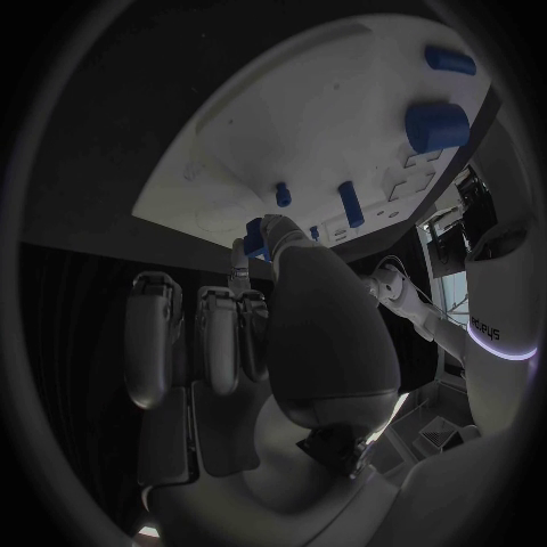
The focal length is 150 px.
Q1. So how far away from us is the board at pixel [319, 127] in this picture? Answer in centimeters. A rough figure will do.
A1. 8 cm

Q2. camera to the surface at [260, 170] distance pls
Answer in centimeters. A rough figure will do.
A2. 11 cm

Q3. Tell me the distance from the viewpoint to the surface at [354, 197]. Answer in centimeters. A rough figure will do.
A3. 13 cm

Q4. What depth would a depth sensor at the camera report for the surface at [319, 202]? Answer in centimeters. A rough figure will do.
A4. 16 cm

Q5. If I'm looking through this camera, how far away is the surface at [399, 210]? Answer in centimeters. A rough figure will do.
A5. 23 cm

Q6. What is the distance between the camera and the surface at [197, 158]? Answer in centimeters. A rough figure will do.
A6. 10 cm

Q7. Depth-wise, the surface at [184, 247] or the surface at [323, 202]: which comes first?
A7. the surface at [323, 202]

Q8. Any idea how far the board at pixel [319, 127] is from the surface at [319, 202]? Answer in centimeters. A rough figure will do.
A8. 9 cm

